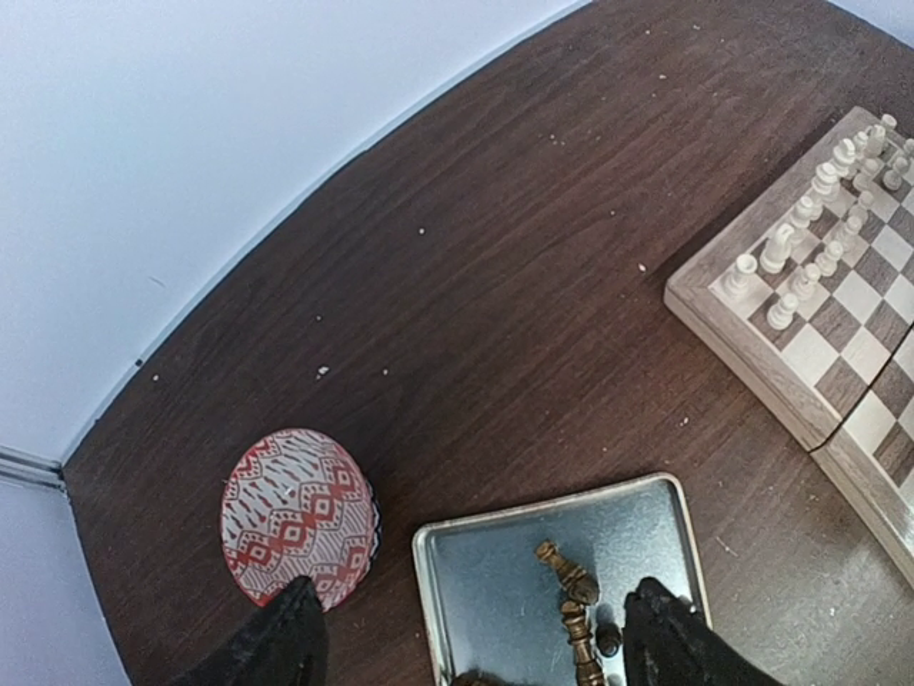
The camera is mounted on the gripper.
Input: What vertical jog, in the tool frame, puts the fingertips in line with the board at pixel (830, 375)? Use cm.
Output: 2.1 cm down
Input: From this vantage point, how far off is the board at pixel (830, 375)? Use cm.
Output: 23.7 cm
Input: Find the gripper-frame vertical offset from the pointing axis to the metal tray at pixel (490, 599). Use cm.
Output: 16.2 cm down
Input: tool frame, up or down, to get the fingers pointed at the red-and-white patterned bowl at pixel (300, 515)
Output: down
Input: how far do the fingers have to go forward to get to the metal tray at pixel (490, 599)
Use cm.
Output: 12.3 cm
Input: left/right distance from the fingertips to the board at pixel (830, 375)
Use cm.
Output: 21.7 cm to the right
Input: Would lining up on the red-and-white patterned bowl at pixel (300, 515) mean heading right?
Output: no
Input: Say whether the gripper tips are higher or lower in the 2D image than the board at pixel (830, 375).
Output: lower
